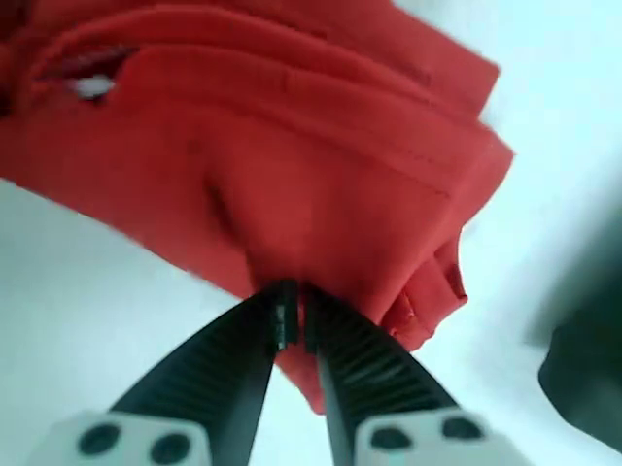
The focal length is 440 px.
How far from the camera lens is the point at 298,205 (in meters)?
0.14

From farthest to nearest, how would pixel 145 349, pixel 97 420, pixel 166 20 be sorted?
pixel 145 349 → pixel 166 20 → pixel 97 420

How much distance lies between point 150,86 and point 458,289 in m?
0.12

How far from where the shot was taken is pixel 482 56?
12.9 cm

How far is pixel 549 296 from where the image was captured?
0.16m

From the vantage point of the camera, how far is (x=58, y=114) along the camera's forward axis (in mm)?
134

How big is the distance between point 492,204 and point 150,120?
11.4cm

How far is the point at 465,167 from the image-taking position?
0.431ft

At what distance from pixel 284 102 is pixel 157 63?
39 mm

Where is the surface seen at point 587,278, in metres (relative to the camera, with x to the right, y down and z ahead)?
(0.095, 0.016, 0.157)

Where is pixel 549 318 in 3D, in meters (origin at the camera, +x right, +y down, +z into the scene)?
(0.085, 0.032, 0.164)

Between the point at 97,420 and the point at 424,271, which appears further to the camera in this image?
the point at 424,271

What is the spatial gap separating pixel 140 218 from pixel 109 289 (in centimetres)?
3.6

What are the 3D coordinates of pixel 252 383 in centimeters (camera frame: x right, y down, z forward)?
(-1.5, 3.3, 9.7)

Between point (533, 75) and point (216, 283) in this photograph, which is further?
point (216, 283)

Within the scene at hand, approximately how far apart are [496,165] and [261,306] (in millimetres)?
83

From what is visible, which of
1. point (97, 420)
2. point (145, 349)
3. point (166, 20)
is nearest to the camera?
point (97, 420)

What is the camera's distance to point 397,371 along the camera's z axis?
0.306 feet

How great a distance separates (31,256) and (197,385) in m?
0.11

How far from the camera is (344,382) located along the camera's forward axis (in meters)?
0.09

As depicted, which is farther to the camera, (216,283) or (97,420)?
(216,283)

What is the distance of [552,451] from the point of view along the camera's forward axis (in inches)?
7.48

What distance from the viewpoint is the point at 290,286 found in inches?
5.27
